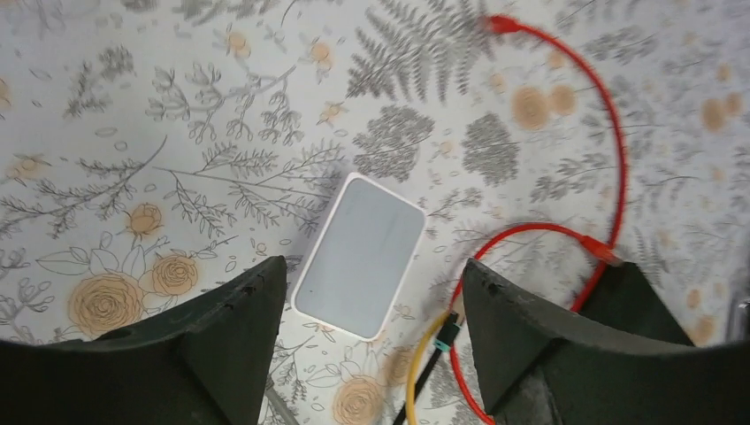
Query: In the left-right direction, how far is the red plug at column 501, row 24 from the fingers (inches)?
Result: That's 4.2 inches right.
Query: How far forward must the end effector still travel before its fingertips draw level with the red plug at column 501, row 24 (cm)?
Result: The red plug at column 501, row 24 is 24.6 centimetres ahead.
